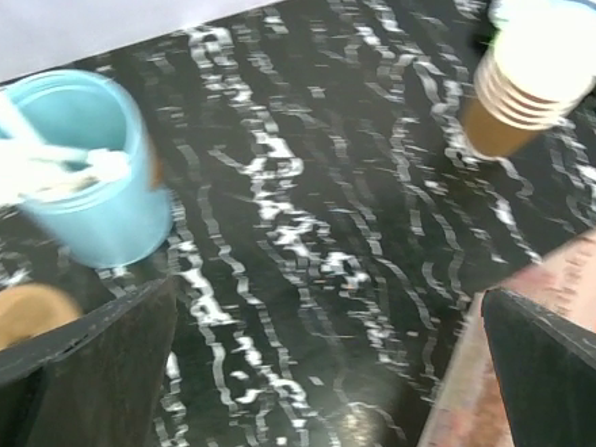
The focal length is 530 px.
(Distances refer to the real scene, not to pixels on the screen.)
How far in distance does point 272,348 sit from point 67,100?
271 mm

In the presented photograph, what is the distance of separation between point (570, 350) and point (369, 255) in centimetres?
43.6

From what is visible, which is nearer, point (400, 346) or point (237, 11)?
point (400, 346)

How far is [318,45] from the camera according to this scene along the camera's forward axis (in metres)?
0.62

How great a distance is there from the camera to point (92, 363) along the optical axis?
0.10 meters

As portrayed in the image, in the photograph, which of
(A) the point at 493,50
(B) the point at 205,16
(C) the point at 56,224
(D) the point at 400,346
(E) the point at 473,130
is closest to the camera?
(C) the point at 56,224

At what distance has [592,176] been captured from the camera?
0.58 meters

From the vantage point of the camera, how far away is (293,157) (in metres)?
0.56

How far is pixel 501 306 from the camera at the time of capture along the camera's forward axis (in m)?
0.13

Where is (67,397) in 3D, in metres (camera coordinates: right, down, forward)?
(-0.039, 0.029, 0.091)

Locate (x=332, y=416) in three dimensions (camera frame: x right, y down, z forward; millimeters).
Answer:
(31, 173, 471)

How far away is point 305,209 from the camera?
542 millimetres

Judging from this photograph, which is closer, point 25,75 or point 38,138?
point 38,138

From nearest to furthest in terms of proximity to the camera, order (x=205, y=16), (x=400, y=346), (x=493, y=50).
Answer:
(x=493, y=50) < (x=400, y=346) < (x=205, y=16)

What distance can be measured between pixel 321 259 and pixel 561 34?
1.007ft

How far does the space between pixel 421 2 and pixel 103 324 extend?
2.126 feet

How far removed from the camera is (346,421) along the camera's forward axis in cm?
47.0

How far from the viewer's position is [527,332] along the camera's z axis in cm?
11.4

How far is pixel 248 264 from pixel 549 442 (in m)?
0.43

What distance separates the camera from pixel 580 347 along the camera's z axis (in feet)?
0.31

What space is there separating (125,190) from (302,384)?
0.23 m

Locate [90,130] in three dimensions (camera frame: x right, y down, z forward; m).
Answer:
(-0.174, -0.078, 0.458)

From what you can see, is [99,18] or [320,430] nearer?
[320,430]
